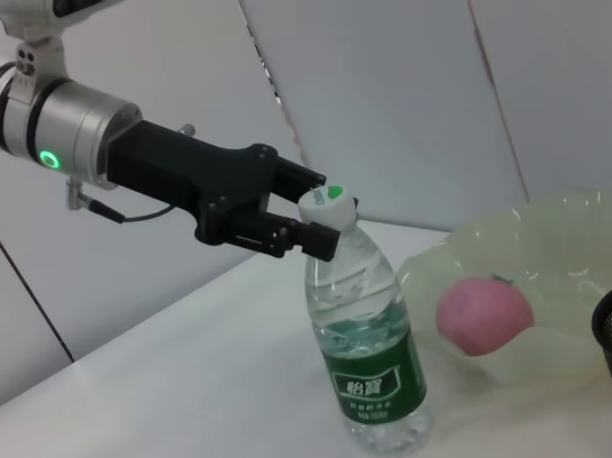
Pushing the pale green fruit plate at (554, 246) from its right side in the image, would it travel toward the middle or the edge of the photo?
the middle
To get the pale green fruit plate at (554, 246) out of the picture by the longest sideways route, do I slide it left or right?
left
